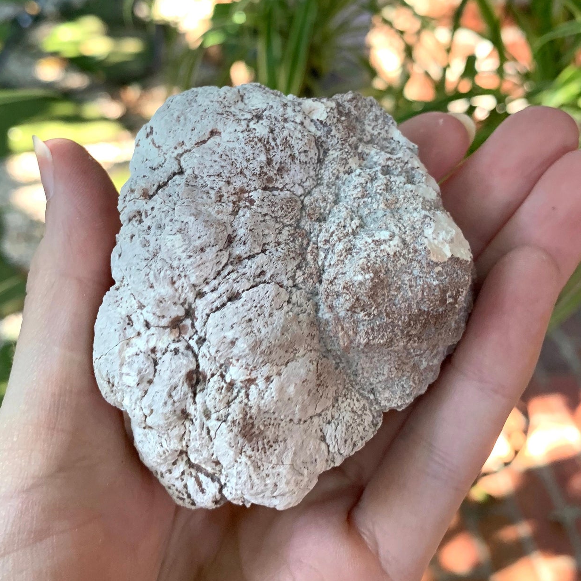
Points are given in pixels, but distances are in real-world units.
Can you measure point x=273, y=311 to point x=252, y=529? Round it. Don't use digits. Five centimetres
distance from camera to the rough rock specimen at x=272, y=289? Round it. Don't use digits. Eighteen centimetres
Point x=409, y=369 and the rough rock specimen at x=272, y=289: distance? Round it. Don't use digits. Three centimetres
